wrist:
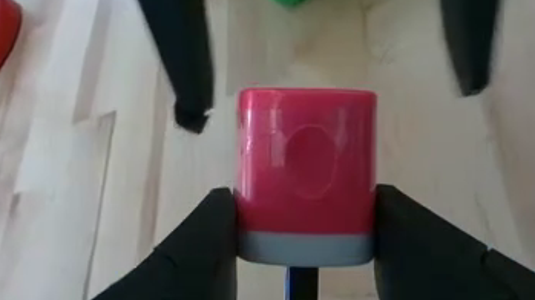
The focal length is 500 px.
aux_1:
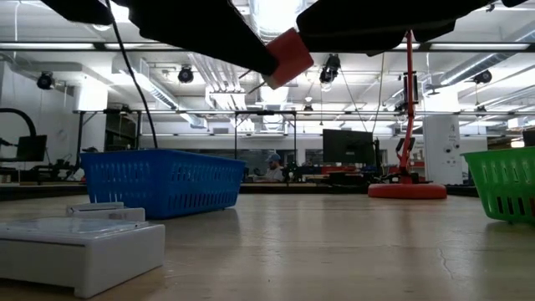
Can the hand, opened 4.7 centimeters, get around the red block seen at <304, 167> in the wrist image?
Yes.
